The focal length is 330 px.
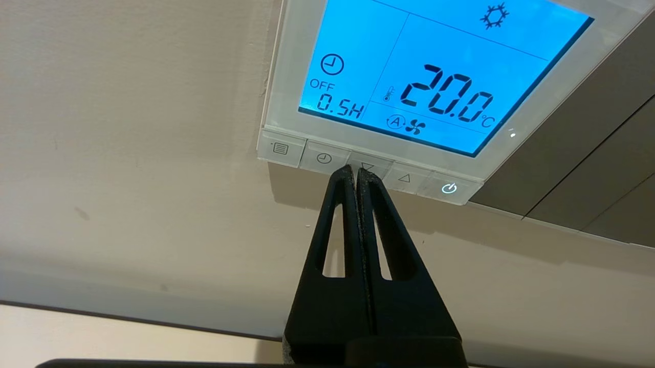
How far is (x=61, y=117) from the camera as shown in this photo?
138mm

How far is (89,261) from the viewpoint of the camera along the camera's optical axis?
0.228 meters

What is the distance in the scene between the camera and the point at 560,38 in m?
0.089

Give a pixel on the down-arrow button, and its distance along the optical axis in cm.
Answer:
[370, 165], 12.4 cm

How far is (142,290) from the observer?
10.18 inches

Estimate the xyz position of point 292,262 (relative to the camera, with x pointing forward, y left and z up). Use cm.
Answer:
(21.6, 2.3, -4.8)

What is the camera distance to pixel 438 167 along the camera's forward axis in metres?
0.125

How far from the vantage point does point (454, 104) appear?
105 millimetres

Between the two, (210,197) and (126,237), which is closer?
(210,197)

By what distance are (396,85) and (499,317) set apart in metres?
0.243

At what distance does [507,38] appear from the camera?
0.090 meters

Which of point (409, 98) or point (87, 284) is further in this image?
point (87, 284)

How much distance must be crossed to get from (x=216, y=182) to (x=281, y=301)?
0.136 m

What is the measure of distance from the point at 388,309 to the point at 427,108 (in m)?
0.064

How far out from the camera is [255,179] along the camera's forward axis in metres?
0.160

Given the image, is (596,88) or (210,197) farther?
(210,197)

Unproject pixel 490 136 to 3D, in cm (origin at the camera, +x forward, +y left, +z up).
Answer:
(11.3, -5.5, 1.8)
